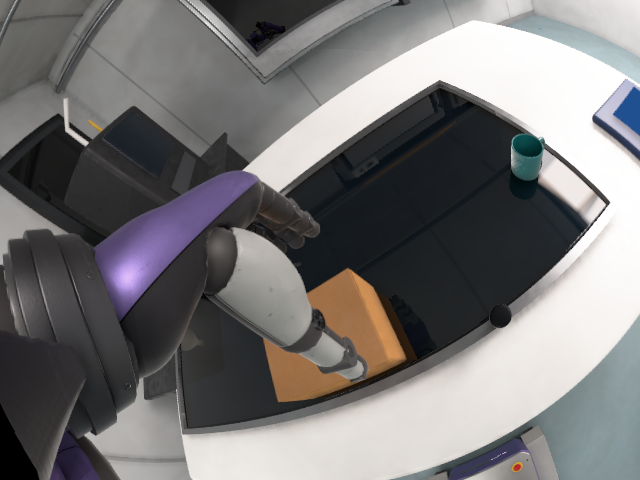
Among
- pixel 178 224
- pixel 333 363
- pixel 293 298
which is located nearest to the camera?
pixel 178 224

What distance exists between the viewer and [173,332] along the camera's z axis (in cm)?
8.4

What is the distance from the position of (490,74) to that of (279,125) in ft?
7.47

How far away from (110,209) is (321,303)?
3.779 feet

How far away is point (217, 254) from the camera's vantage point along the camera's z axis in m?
0.12

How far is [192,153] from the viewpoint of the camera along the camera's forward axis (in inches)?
56.16

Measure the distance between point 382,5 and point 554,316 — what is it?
2.36 meters

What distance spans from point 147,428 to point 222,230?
157.4 centimetres

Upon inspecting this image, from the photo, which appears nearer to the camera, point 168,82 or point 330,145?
point 330,145

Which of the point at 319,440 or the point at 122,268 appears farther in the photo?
the point at 319,440

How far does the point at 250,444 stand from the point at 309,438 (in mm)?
198

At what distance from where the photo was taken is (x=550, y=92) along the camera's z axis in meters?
0.40

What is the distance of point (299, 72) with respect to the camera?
6.812 feet

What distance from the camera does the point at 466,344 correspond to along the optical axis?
0.33 metres

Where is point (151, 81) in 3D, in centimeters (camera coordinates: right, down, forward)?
(-165.2, -155.4, 162.3)

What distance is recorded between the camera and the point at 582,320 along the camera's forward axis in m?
0.23

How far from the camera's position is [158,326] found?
0.08 m

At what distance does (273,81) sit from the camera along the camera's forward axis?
81.79 inches

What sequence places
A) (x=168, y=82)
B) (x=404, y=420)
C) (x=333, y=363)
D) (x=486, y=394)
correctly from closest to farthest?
(x=333, y=363) < (x=486, y=394) < (x=404, y=420) < (x=168, y=82)

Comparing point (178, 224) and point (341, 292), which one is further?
point (341, 292)

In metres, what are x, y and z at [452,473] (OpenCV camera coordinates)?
(0.582, 1.025, 0.596)

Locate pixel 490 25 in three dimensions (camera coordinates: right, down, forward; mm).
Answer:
(871, -1096, 669)

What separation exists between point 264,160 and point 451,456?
1207mm
